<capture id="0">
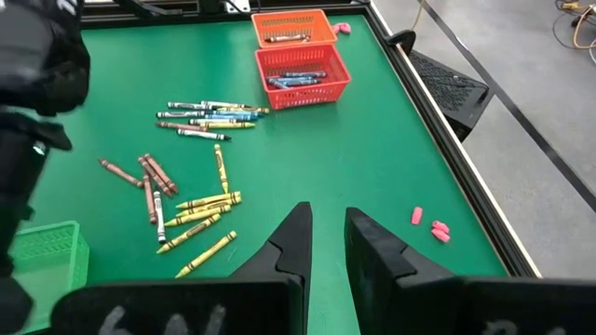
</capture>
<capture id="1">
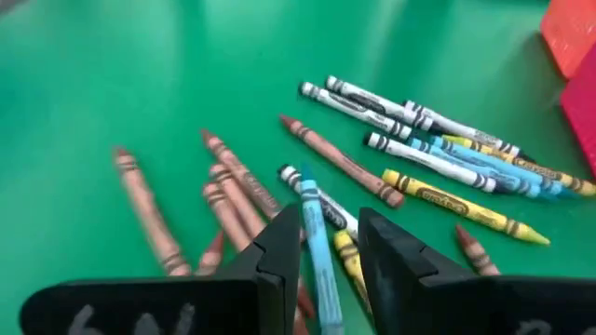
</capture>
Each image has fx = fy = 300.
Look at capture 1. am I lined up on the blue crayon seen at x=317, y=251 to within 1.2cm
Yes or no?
no
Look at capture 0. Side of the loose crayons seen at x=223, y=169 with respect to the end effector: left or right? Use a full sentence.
To reach the loose crayons seen at x=223, y=169, the hand has to go left.
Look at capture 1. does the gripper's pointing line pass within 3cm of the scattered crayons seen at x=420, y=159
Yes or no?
no
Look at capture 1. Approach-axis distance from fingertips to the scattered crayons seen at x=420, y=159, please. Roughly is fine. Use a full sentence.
The gripper's remaining advance to be level with the scattered crayons seen at x=420, y=159 is 8cm.
